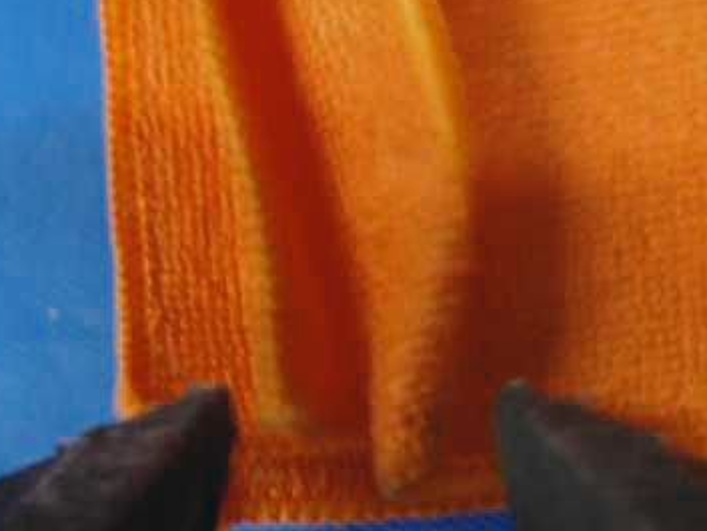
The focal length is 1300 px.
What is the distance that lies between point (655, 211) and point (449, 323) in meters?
0.03

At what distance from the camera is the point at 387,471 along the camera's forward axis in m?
0.19

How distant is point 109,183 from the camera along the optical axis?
19.7 centimetres

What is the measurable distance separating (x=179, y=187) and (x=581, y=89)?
0.06 m

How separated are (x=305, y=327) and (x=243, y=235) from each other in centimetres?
1.6

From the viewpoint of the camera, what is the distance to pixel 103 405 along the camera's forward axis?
202mm

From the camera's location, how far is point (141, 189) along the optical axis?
194mm

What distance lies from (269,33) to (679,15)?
0.196 feet

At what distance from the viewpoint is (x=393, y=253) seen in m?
0.19

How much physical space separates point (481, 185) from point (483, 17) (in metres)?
0.03

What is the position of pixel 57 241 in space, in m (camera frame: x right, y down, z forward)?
(-0.047, -0.004, 0.208)

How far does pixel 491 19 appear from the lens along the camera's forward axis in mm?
195

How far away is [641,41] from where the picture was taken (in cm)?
19.0

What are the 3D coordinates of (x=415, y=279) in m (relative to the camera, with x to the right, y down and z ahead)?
(0.009, 0.002, 0.190)

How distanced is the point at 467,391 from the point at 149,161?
5.8 centimetres

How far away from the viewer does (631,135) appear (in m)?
0.19

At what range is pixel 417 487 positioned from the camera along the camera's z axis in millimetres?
187

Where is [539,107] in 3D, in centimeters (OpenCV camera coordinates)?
(2.7, -2.3, 19.0)
